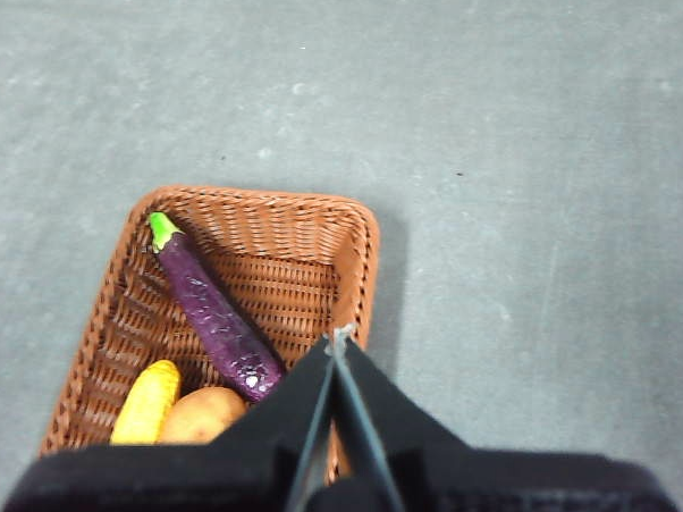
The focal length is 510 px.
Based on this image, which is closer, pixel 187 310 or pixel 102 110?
pixel 187 310

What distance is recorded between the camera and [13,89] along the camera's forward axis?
1.809ft

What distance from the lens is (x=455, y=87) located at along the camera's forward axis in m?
0.504

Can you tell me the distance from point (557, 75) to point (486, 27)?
9.4 cm

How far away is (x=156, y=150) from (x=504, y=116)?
337 millimetres

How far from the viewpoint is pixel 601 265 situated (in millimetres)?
412

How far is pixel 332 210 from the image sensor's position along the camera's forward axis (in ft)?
1.262

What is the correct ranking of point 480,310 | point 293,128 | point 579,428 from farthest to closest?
point 293,128
point 480,310
point 579,428

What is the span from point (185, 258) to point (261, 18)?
12.96 inches

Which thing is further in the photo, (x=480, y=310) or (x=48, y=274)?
(x=48, y=274)

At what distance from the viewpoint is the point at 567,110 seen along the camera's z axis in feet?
1.576

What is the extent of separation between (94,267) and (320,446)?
409 millimetres

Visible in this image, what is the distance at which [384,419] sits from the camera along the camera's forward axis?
87mm

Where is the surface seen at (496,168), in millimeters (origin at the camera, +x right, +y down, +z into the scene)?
(140, -79, 460)

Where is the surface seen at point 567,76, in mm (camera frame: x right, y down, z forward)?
(220, -175, 498)

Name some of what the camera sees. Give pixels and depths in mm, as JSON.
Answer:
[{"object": "basket", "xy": [344, 228], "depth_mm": 390}, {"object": "potato", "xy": [202, 413], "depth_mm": 319}, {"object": "yellow vegetable", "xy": [145, 403], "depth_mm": 341}, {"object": "eggplant", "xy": [213, 319], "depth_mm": 361}]

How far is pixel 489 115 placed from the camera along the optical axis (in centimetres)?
48.7

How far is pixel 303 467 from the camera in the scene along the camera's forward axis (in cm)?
7.9
